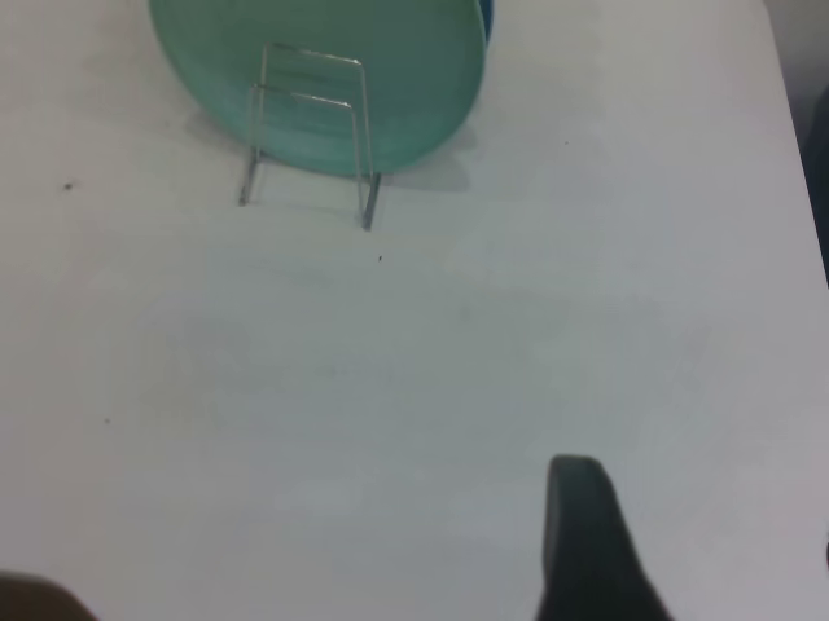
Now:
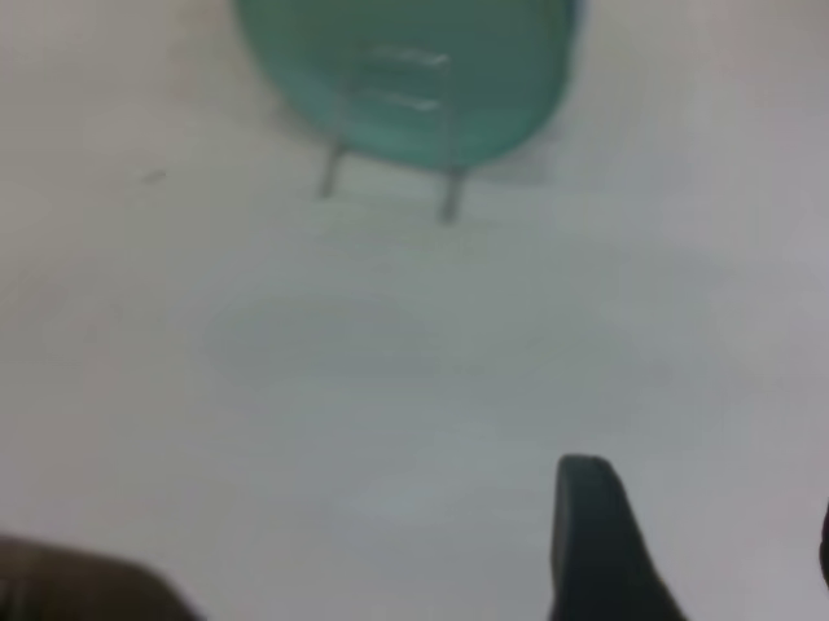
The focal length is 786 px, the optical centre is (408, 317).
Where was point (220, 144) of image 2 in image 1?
[133, 154]
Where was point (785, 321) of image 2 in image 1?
[694, 313]
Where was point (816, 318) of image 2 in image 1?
[723, 310]
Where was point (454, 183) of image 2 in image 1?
[372, 190]
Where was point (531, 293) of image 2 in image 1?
[451, 293]
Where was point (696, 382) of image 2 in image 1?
[612, 374]
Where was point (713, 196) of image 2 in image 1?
[622, 198]
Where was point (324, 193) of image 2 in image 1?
[241, 202]
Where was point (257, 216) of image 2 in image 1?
[171, 224]
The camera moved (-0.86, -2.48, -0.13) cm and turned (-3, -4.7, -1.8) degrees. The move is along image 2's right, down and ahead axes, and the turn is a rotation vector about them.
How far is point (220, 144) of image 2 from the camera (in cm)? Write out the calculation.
In image 1: (133, 154)
Lens distortion: small
Corrected for the turn = (133, 154) rotated by (3, 4.7, 1.8) degrees = (206, 108)
Parallax in y = 108 − 144 = -36 px
Pixels from centre = 108 − 317 = -209 px
Depth = (focal length × move down − pixels from centre × move ahead) / parallax = (786 × (-2.48) − (-209) × (-0.13)) / (-36) = (-1949.28 − 27.17) / (-36) = -1976.45 / (-36) = 54.9 cm
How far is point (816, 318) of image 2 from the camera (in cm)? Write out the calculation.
In image 1: (723, 310)
Lens distortion: small
Corrected for the turn = (723, 310) rotated by (3, 4.7, 1.8) degrees = (802, 279)
Parallax in y = 279 − 318 = -39 px
Pixels from centre = 279 − 317 = -38 px
Depth = (focal length × move down − pixels from centre × move ahead) / parallax = (786 × (-2.48) − (-38) × (-0.13)) / (-39) = (-1949.28 − 4.94) / (-39) = -1954.22 / (-39) = 50.1 cm
